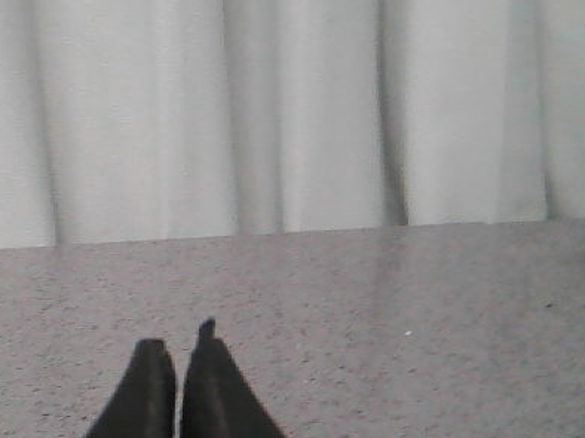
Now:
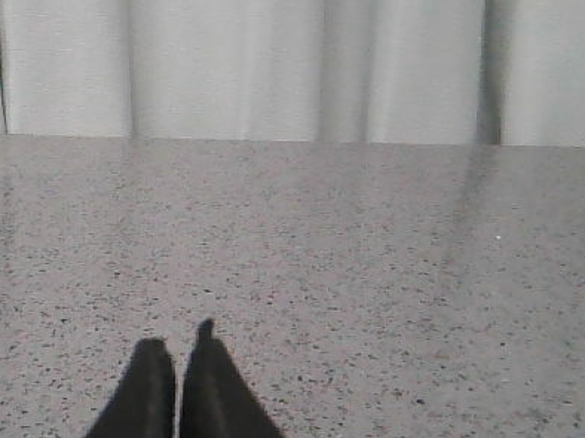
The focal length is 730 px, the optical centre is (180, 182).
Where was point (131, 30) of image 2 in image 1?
[49, 141]
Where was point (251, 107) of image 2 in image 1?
[171, 208]
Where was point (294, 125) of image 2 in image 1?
[213, 221]
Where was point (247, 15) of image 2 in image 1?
[160, 122]
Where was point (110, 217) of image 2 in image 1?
[37, 345]
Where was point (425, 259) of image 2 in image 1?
[339, 365]
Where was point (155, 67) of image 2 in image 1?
[75, 174]
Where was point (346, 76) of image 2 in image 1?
[259, 171]
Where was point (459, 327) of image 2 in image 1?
out of view
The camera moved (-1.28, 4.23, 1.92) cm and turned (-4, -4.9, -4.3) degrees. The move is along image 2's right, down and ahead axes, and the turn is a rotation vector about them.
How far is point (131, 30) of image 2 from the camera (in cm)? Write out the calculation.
In image 1: (49, 141)
Lens distortion: small
Corrected for the turn = (49, 141) rotated by (4, 4.9, 4.3) degrees = (117, 83)
Parallax in y = 83 - 30 = 53 px
Pixels from centre = 83 - 182 = -99 px
Depth = (focal length · move down - pixels from centre · move ahead) / parallax = (730 · 4.23 - (-99) · 1.92) / 53 = (3087.9 - (-190.08)) / 53 = 3277.98 / 53 = 61.8 cm
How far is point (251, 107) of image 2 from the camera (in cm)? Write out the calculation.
In image 1: (171, 208)
Lens distortion: small
Corrected for the turn = (171, 208) rotated by (4, 4.9, 4.3) degrees = (233, 159)
Parallax in y = 159 - 107 = 52 px
Pixels from centre = 159 - 182 = -23 px
Depth = (focal length · move down - pixels from centre · move ahead) / parallax = (730 · 4.23 - (-23) · 1.92) / 52 = (3087.9 - (-44.16)) / 52 = 3132.06 / 52 = 60.2 cm
